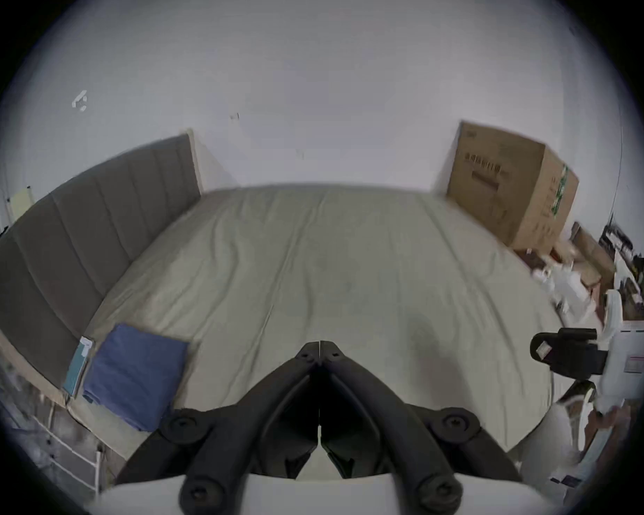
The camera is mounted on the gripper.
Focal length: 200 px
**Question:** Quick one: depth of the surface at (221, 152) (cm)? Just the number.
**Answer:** 87.6

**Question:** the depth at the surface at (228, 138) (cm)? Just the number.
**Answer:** 83.6

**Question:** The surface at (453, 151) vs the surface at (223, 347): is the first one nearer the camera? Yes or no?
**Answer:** No.

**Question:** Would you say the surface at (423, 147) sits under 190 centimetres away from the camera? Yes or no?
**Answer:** Yes.

